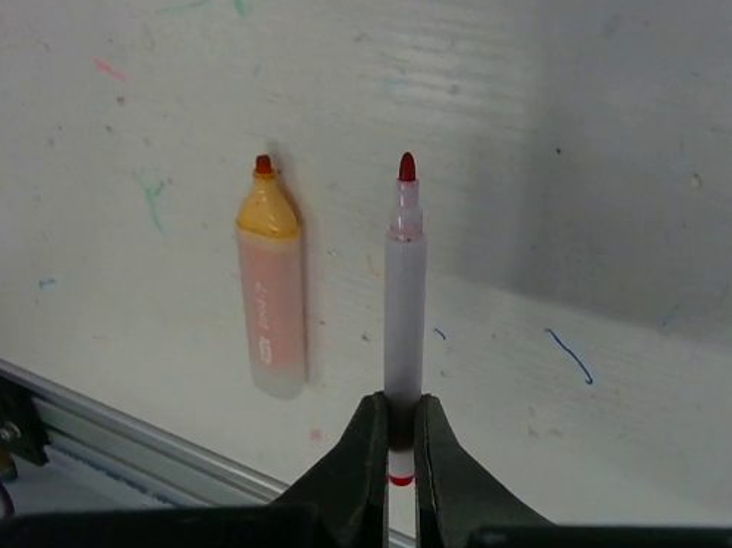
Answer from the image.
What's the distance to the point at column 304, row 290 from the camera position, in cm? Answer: 21.8
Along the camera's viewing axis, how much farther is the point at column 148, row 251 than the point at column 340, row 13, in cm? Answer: 8.9
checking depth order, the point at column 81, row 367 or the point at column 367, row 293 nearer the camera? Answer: point at column 367, row 293
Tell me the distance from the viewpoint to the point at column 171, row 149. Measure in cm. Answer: 21.6
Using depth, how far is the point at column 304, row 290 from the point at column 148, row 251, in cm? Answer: 7.7
